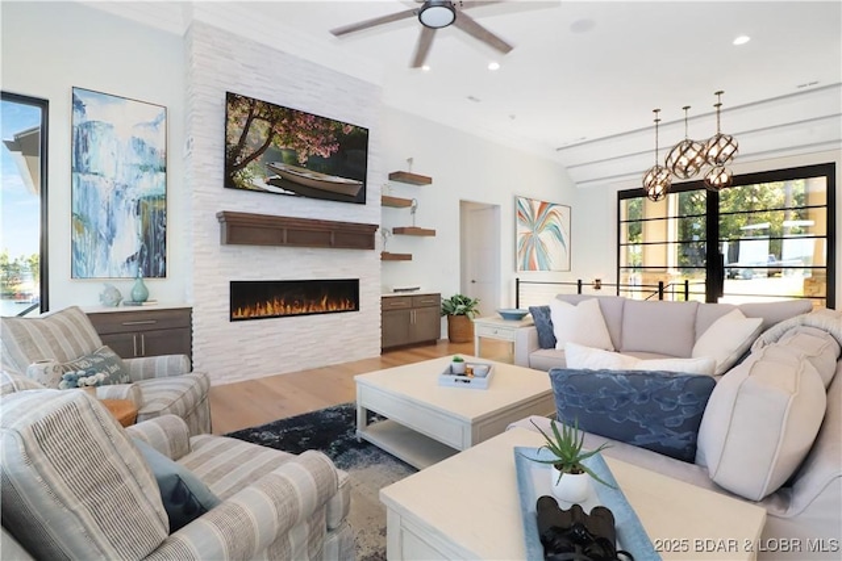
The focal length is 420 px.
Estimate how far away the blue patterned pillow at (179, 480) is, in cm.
105.5
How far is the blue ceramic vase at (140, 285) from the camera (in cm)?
375.4
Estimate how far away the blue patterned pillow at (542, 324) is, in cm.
374.2
